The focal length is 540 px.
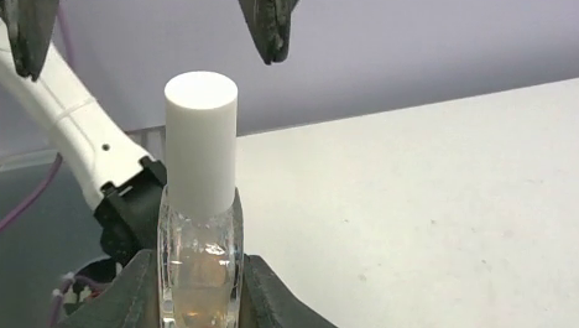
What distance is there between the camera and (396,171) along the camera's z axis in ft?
2.370

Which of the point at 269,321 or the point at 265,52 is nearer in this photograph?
the point at 269,321

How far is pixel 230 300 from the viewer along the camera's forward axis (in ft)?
0.409

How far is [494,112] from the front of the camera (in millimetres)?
817

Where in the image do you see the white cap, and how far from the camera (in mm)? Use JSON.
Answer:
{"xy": [201, 138], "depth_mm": 108}

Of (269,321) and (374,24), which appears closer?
(269,321)

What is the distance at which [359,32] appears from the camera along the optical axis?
79.5 cm

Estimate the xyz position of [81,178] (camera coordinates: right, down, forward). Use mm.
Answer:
(-195, 13, 482)

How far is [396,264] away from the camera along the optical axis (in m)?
0.602

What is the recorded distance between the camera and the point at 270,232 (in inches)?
25.26

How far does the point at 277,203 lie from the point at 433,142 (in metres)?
0.238

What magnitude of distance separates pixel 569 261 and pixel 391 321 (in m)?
0.207

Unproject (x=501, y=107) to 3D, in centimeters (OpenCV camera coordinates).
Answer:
(30.0, -8.0, 82.7)

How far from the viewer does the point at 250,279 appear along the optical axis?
0.118m

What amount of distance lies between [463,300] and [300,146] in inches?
12.07

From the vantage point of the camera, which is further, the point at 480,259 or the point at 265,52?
the point at 480,259

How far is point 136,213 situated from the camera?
1.544ft

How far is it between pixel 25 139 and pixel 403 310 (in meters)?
0.563
